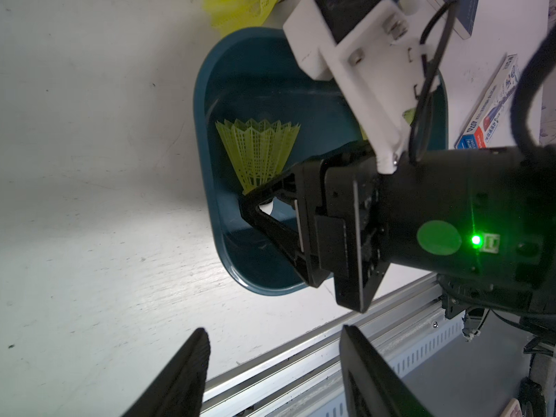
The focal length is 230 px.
less depth (pixel (176,402) vs pixel (398,76)): Pixel (176,402)
pixel (130,174) vs pixel (381,395) nearer camera: Pixel (381,395)
pixel (2,296) range from camera: 15 centimeters
pixel (130,174) → pixel (381,395) length: 19 centimeters
3D distance between pixel (106,111) and pixel (253,160): 11 centimeters
pixel (2,296) / pixel (176,402) distance: 17 centimeters
